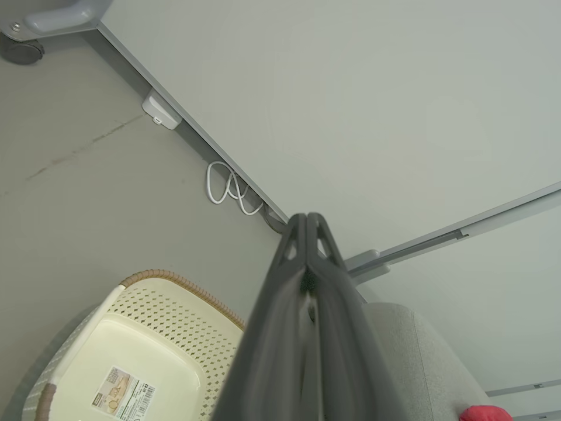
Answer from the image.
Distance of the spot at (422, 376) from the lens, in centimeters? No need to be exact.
Roughly 51 cm from the viewpoint.
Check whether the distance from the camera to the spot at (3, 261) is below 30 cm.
no
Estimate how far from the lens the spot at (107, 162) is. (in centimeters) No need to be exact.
Close to 60 cm.
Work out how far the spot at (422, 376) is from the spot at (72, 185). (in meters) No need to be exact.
About 0.73 m, straight-line.
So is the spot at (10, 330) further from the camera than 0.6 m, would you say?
no
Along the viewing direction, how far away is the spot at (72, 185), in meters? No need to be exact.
Estimated at 0.53 m.
